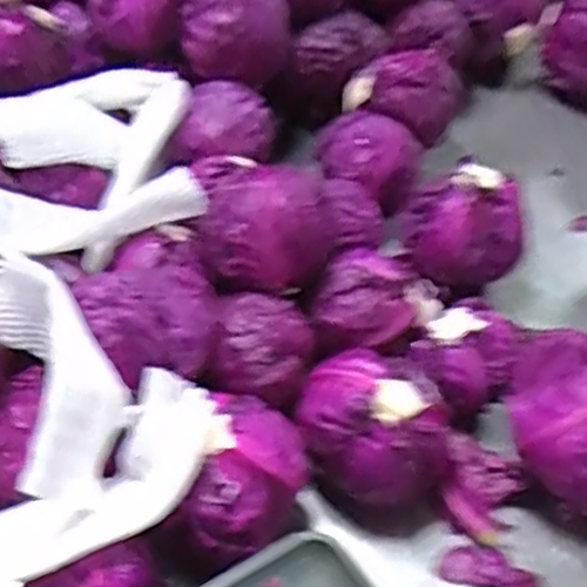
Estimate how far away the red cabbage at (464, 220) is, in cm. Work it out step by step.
Edges: (465, 160), (465, 297)
Actual size: about 12.6 cm
Size in pixels = 297 - 160 = 137 px
Focal length: about 830 px
Depth = focal length * actual size / size in pixels = 830 * 12.6 / 137 = 76.3 cm
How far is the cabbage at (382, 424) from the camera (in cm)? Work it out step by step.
Edges: (372, 352), (372, 517)
Actual size: about 12.9 cm
Size in pixels = 517 - 352 = 165 px
Depth = focal length * actual size / size in pixels = 830 * 12.9 / 165 = 64.9 cm
